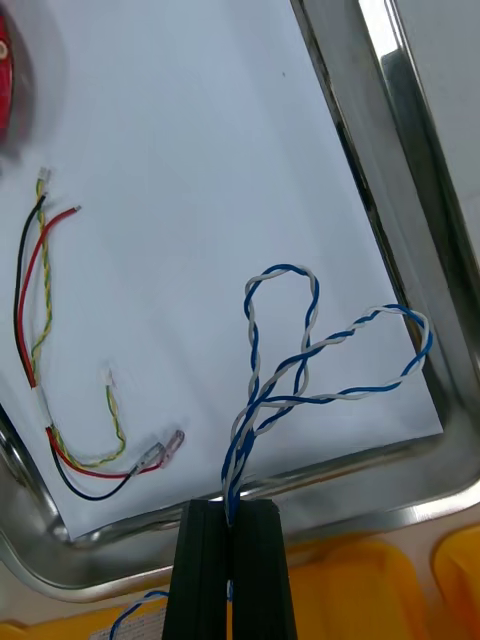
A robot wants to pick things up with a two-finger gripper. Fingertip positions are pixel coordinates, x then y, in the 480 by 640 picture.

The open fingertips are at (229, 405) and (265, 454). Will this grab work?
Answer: Yes

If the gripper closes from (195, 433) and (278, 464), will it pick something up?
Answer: Yes

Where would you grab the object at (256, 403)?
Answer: [[189, 459], [304, 440]]

